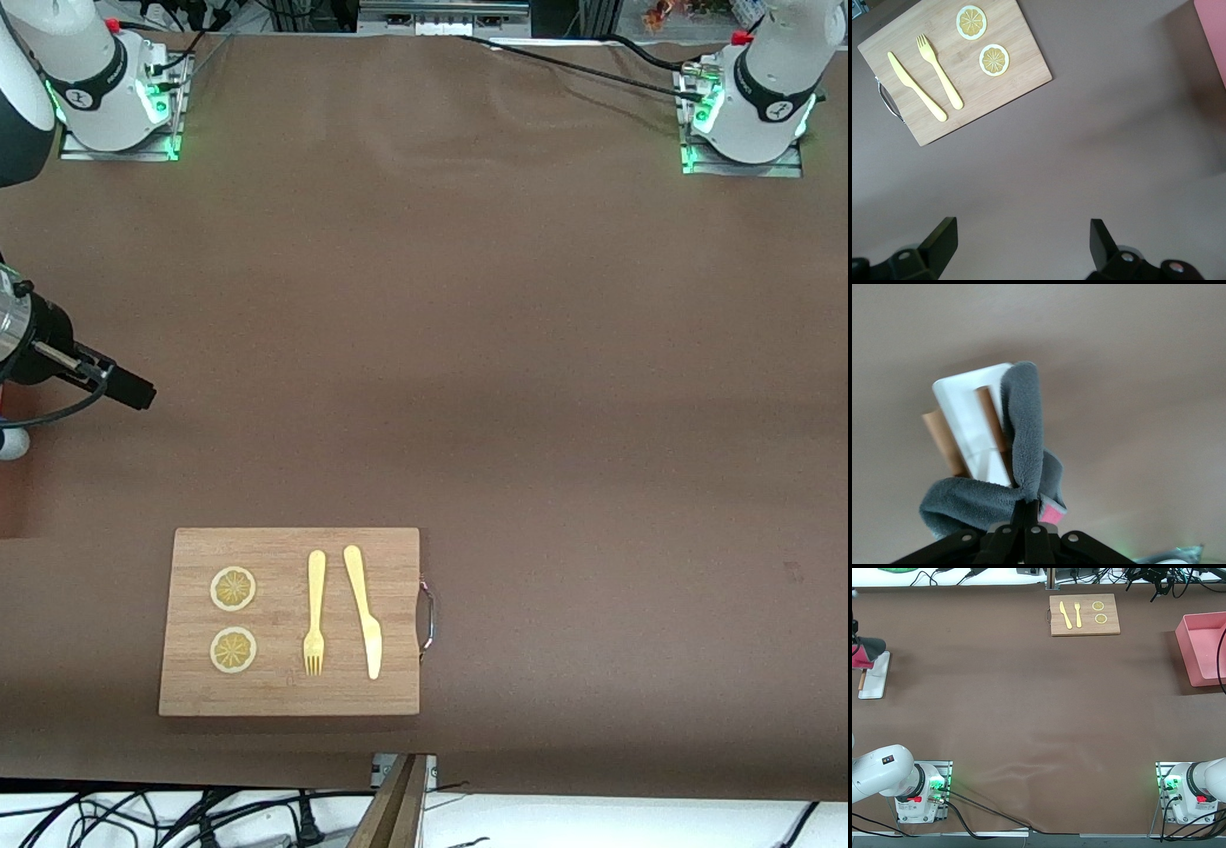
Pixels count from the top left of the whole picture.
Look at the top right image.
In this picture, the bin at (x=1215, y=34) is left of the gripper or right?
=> Right.
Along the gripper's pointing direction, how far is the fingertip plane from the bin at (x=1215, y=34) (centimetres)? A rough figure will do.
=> 23 centimetres.
